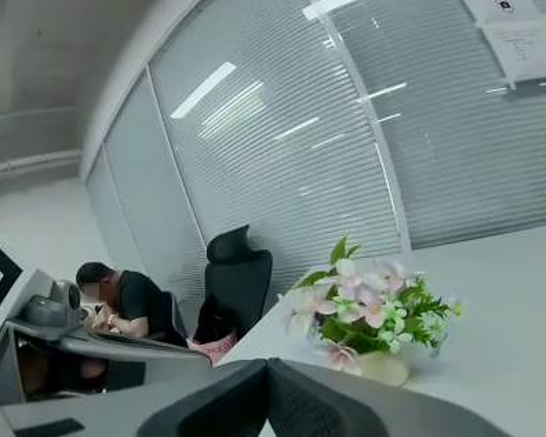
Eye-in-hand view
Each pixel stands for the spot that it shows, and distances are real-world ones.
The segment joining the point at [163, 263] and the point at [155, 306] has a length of 0.730 m.
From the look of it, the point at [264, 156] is 0.983 m from the camera.
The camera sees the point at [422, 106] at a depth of 0.634 m.
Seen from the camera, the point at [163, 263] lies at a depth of 1.645 m.
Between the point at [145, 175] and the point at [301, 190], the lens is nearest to the point at [301, 190].
